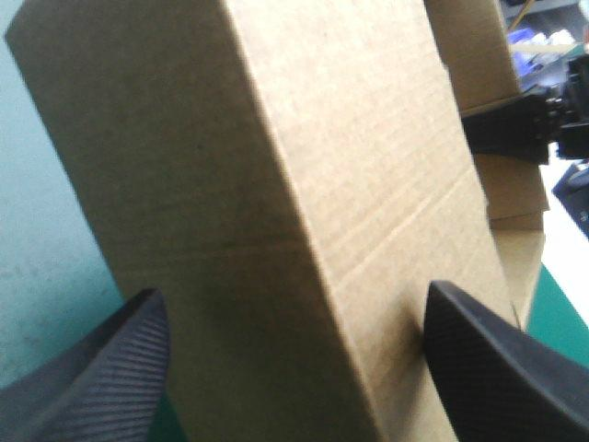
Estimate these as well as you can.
Looking through the camera, the board at <277, 184> is about 9.2 cm away.
Of the spot at pixel <251, 231> and the spot at pixel <359, 28>, the one with the larger depth is the spot at pixel <359, 28>.
The nearer to the camera, of the spot at pixel <404, 194> and the spot at pixel <15, 238>, is the spot at pixel <404, 194>.
Relative to the camera, the spot at pixel <157, 280> sits at a depth of 13.6 cm.
Given the spot at pixel <113, 372> and the spot at pixel <132, 186>, the farther one from the lens is the spot at pixel <132, 186>.
